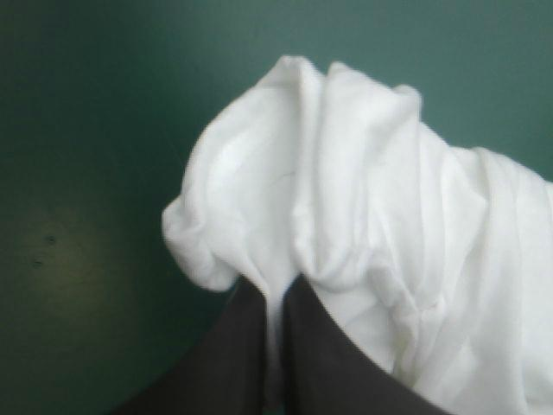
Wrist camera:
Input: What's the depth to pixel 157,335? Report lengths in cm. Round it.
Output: 22 cm
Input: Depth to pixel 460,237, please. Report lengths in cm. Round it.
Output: 15 cm
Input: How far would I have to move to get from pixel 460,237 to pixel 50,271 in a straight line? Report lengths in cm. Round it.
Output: 18 cm
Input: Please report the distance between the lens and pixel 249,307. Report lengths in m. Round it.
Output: 0.09 m
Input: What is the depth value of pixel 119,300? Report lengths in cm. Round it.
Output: 21 cm
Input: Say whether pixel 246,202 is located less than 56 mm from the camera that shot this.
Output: no
